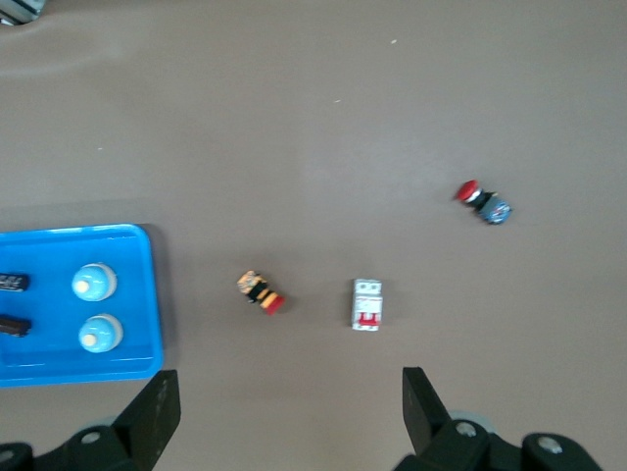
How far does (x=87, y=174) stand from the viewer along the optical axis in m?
0.638

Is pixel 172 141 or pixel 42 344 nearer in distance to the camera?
pixel 172 141

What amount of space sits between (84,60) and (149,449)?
700 millimetres

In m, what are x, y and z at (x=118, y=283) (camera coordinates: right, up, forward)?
(-0.341, -0.079, 0.649)

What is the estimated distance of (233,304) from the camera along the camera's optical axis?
64.6 cm

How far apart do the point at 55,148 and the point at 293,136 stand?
0.406m

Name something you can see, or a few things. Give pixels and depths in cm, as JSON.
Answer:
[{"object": "bell", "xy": [94, 283], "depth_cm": 61.4}]

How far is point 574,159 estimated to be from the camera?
1.961 feet

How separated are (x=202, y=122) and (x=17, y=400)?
60.4 cm

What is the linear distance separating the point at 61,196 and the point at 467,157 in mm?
683

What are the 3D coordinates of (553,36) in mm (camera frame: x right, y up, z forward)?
(369, 311, 583)

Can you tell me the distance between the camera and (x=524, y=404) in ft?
2.089

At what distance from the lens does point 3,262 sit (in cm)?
65.6

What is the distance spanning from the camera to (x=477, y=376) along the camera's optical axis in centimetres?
63.6

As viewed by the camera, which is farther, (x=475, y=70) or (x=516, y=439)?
(x=516, y=439)

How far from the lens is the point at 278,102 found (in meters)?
0.613

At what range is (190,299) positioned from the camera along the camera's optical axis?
2.129 ft
